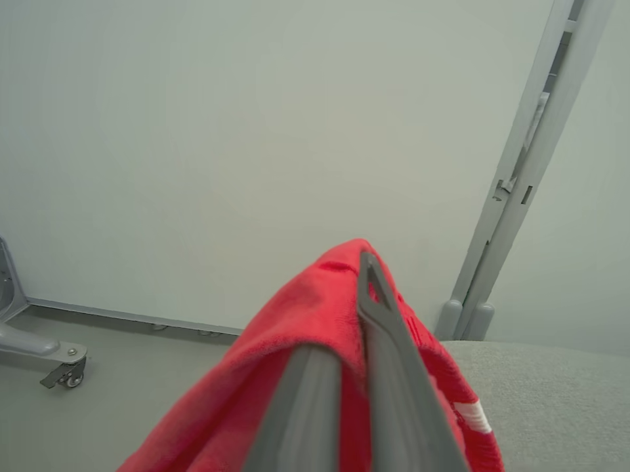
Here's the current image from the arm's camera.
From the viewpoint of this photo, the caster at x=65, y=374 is 65 centimetres away.
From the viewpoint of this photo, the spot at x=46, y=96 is 57 centimetres away.
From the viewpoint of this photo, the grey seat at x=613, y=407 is 30 centimetres away.
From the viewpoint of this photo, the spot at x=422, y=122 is 52 centimetres away.
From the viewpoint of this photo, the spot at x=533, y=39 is 44 centimetres away.
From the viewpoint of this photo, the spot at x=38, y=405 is 64 centimetres away.
